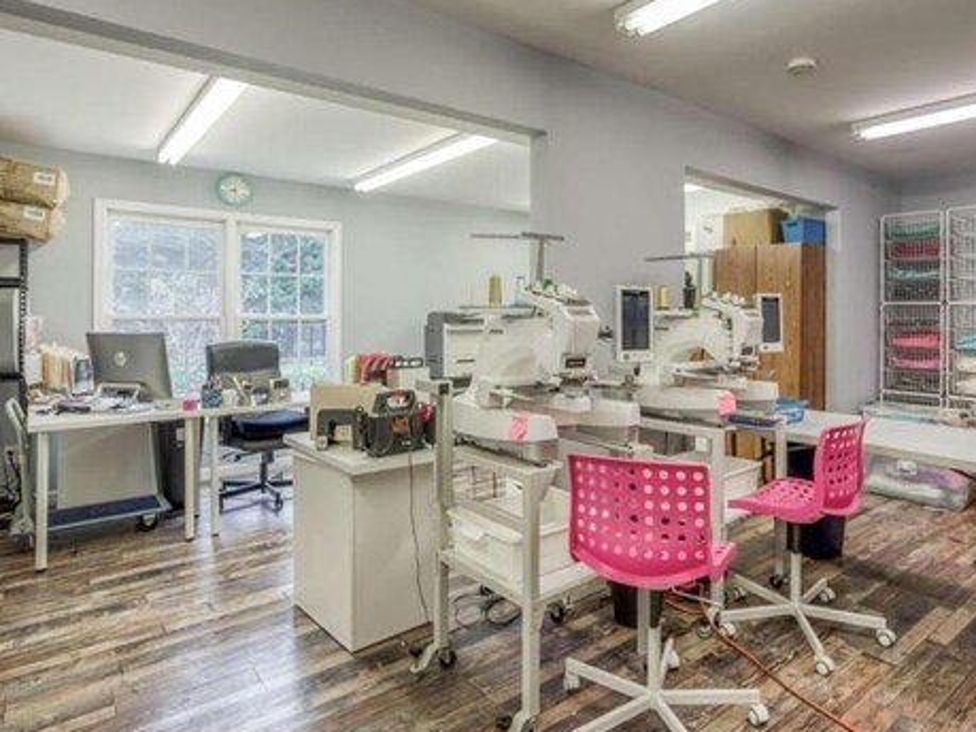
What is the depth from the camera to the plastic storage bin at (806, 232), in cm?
498.0
